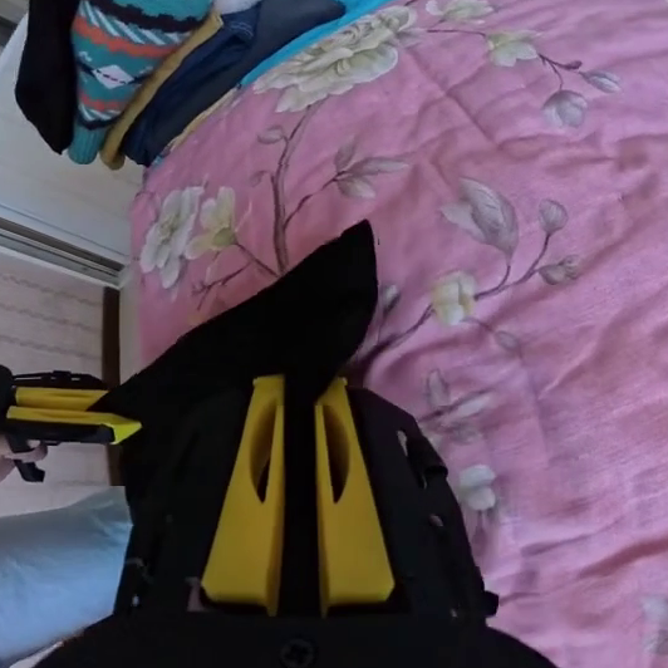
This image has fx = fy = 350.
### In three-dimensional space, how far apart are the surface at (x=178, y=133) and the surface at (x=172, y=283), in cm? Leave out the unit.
28.8

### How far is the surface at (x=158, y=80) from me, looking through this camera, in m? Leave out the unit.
0.392

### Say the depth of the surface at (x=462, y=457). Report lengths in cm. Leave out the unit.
17.7

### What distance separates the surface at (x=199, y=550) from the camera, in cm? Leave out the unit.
5.8

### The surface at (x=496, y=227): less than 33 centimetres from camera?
Yes

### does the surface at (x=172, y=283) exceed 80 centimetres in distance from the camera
No

